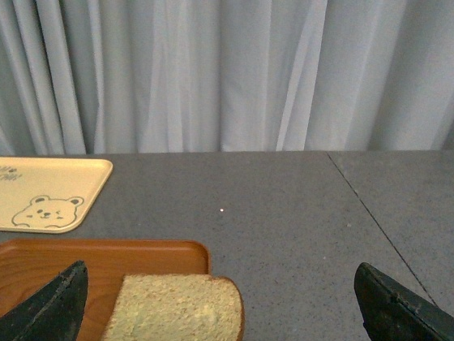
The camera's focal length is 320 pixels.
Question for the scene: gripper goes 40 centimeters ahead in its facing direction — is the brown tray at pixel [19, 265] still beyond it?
no
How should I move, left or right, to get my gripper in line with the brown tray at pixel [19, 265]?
left
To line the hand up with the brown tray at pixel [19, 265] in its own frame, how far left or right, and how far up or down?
24.6 centimeters to the left; 22.5 centimeters down
